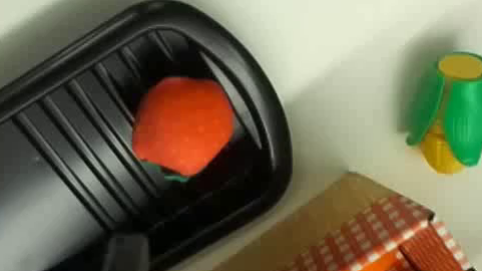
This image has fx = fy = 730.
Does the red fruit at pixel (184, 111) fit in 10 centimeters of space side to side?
Yes.
